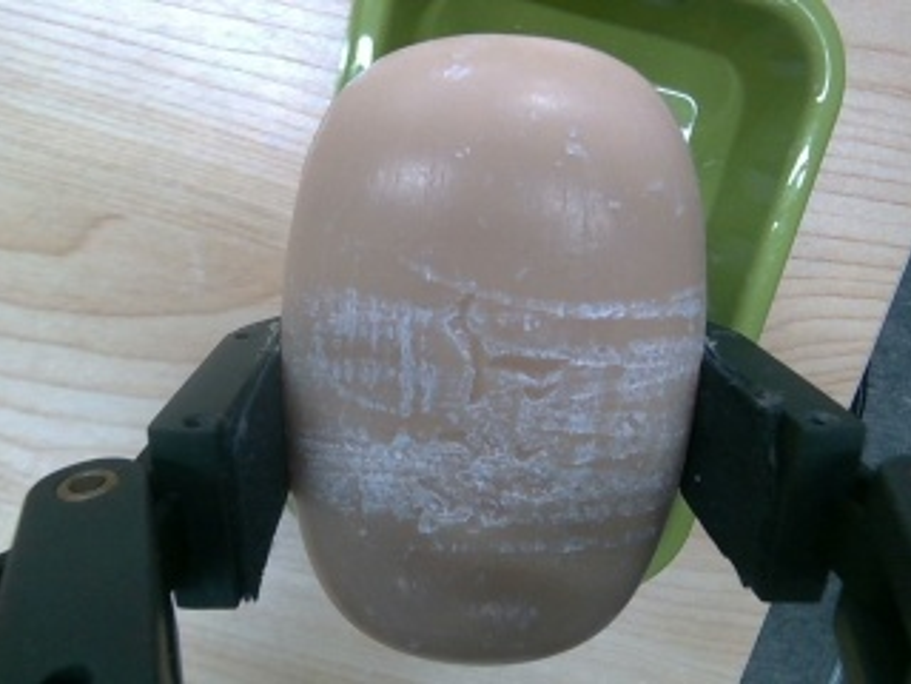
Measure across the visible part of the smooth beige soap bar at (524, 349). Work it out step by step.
Physical span ≈ 5.2 cm
Endpoints: (286, 349), (701, 349)
Span in the image = 701 - 286 = 415 px
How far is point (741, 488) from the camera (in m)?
0.075
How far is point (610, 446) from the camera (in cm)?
7.5
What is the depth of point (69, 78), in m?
0.146
